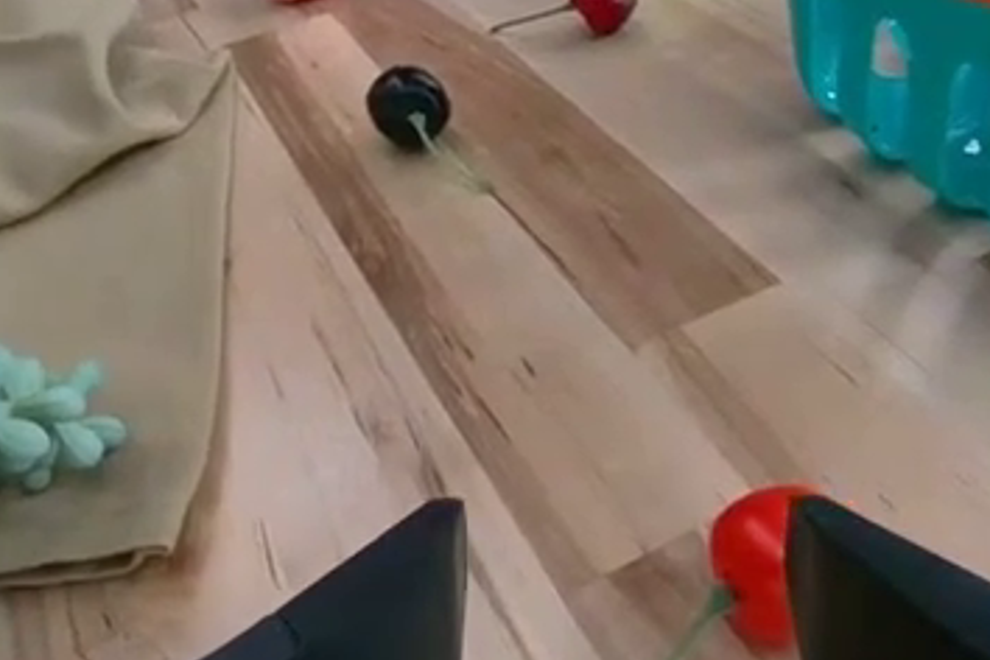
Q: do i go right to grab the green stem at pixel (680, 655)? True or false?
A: True.
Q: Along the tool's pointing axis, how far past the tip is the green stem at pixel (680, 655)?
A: That'd be 34 millimetres.
